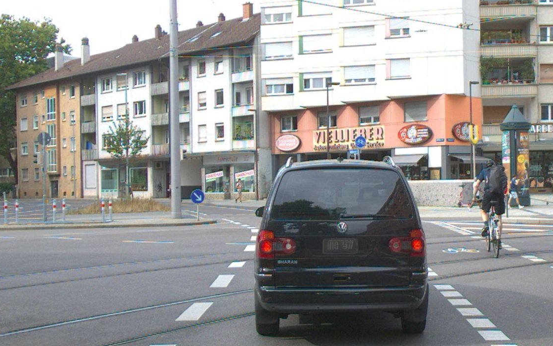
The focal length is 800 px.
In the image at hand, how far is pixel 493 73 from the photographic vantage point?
209 feet

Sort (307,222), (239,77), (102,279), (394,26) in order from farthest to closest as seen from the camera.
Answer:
(239,77), (394,26), (102,279), (307,222)

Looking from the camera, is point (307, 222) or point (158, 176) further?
point (158, 176)

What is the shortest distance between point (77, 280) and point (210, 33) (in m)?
65.1

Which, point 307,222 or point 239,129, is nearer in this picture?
point 307,222

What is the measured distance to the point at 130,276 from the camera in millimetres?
13813

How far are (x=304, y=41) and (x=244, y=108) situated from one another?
9.00m

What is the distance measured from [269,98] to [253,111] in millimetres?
2737

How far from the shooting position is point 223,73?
70165mm

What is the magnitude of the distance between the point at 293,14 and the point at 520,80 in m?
19.1

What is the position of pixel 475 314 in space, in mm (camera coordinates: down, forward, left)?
(1562, 9087, -2311)

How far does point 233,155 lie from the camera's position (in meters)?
69.2

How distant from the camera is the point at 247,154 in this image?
67800 mm

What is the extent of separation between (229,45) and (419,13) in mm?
19038

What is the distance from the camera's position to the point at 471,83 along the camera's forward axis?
157 feet

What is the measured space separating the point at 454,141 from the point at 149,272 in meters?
42.8

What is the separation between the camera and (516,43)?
5650cm

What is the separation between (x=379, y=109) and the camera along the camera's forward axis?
58.6 m

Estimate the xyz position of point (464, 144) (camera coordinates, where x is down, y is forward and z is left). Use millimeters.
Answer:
(-1920, 55335, -13249)

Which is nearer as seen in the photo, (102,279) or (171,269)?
(102,279)

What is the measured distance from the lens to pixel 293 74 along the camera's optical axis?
64.5m

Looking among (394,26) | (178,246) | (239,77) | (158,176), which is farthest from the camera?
(158,176)

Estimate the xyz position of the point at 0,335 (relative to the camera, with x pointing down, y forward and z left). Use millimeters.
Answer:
(1646, 8783, 2907)
